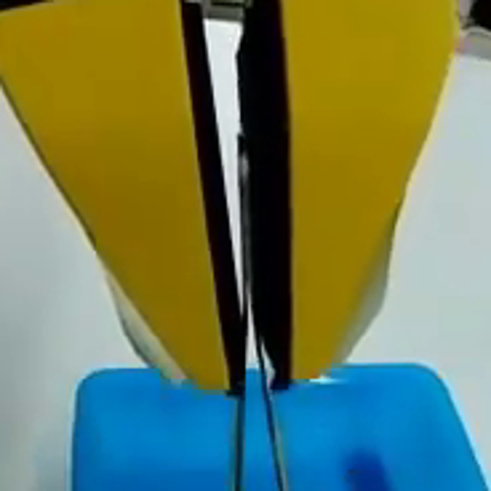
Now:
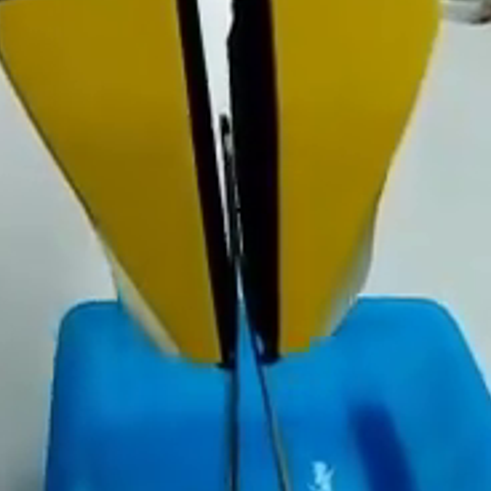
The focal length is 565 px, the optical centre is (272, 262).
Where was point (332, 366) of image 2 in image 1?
[331, 418]
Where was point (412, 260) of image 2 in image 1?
[405, 311]
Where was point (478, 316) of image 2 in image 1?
[463, 369]
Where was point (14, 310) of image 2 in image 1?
[23, 357]
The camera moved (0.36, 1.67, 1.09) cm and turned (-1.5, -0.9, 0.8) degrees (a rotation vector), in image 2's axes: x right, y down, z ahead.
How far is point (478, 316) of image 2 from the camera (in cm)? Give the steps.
Match in image 1: (463, 369)
Lens distortion: too large to triangulate
Estimated depth ~ 25.9 cm
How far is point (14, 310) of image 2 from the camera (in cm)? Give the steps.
Match in image 1: (23, 357)
Lens distortion: too large to triangulate
Estimated depth ~ 22.0 cm
